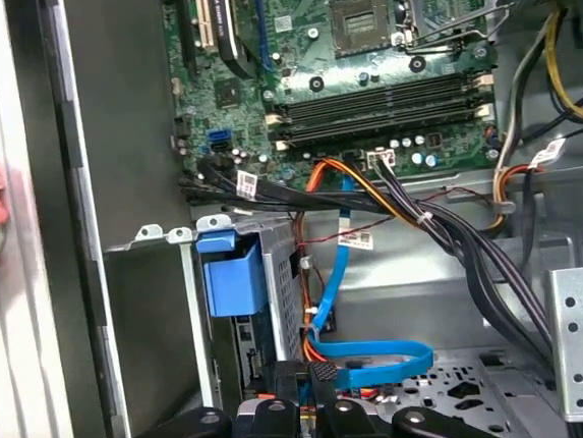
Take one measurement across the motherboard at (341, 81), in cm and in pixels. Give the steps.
True size ≈ 24.1 cm
Opposite edges: (171, 81), (491, 81)
Size in pixels = 491 − 171 = 320 px
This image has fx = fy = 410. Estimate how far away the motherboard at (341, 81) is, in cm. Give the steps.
Distance = focal length × true size ÷ size in pixels = 410 × 24.1 ÷ 320 = 30.9 cm
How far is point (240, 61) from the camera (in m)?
0.266
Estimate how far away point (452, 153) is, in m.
0.294
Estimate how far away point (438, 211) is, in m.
0.252
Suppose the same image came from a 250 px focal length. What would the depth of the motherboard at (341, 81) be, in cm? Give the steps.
Distance = focal length × true size ÷ size in pixels = 250 × 24.1 ÷ 320 = 18.8 cm
